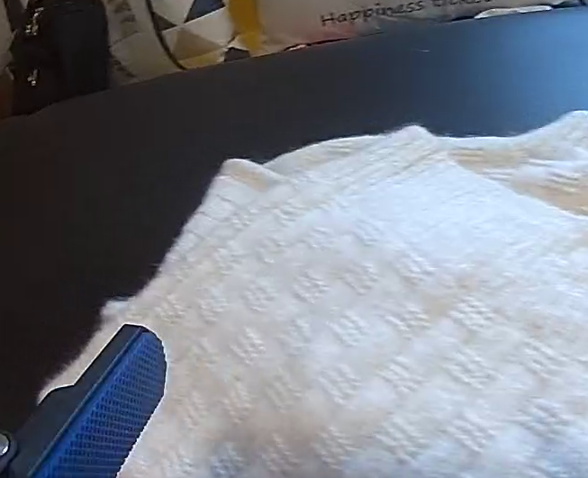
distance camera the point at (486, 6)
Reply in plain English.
Approximately 771 millimetres.
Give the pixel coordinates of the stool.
There isn't a stool in this view.
